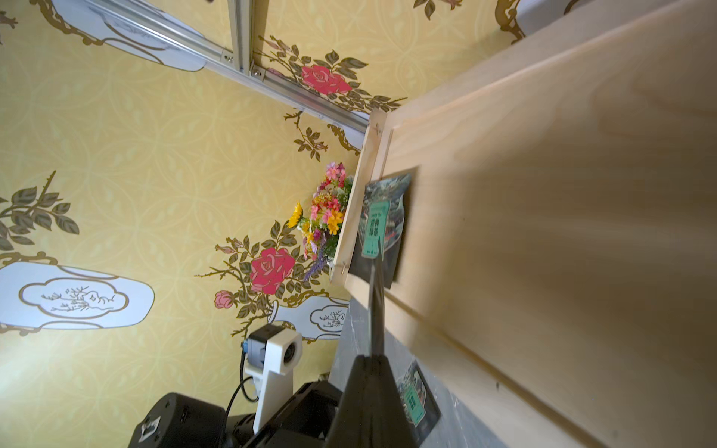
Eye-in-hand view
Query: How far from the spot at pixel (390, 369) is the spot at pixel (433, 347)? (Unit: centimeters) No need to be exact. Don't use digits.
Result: Seven centimetres
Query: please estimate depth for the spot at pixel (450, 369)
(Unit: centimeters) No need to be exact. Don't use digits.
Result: Thirteen centimetres
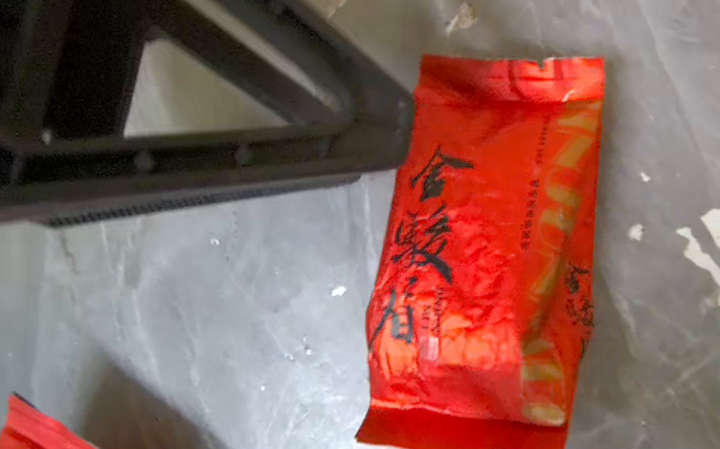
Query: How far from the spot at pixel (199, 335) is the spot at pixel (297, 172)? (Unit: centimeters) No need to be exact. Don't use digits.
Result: Ten centimetres
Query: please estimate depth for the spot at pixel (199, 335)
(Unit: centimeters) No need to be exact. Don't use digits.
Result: Twenty centimetres
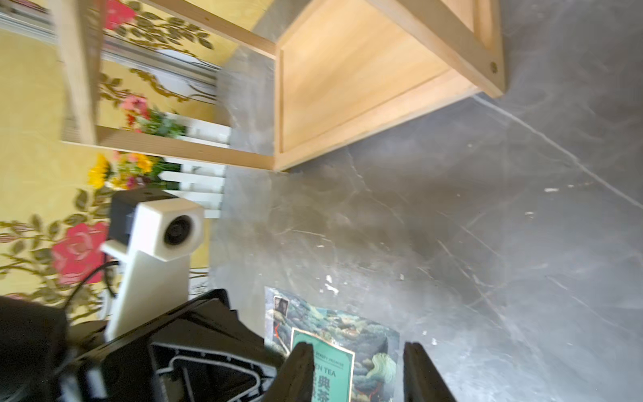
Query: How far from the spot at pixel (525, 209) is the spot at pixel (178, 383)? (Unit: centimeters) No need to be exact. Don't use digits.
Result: Twenty-four centimetres
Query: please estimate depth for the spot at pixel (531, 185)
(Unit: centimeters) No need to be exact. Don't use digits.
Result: Sixteen centimetres
